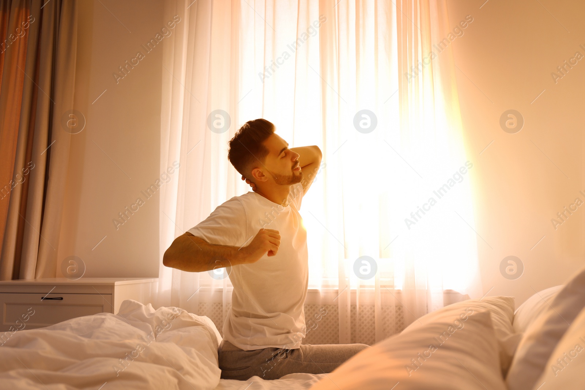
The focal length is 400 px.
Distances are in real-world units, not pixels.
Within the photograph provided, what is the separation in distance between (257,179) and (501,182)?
78.7 inches

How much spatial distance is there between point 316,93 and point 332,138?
0.38 metres

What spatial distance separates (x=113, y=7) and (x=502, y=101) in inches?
126

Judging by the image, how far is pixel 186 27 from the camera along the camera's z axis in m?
3.17

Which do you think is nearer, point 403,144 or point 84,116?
point 403,144

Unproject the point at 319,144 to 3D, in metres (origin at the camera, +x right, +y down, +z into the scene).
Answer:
(0.19, -0.36, 2.86)

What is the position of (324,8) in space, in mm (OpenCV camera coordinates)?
(238, -1387, 2939)

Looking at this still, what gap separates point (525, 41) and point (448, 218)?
1.43m

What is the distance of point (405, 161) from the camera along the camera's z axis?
2756 millimetres

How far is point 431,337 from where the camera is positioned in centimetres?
44

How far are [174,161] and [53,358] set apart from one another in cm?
227

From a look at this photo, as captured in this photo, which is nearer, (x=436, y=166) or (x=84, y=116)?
(x=436, y=166)

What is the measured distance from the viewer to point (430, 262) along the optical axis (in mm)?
2670

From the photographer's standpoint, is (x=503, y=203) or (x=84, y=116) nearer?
(x=503, y=203)

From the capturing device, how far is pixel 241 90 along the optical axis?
3.03 m

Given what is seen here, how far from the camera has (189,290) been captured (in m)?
2.80

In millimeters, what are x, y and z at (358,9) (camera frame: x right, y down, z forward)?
(485, -1355, 2895)

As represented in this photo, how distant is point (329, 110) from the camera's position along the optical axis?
286cm

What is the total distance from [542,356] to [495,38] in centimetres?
310

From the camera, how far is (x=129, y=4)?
331 cm

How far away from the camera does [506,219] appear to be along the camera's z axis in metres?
2.78
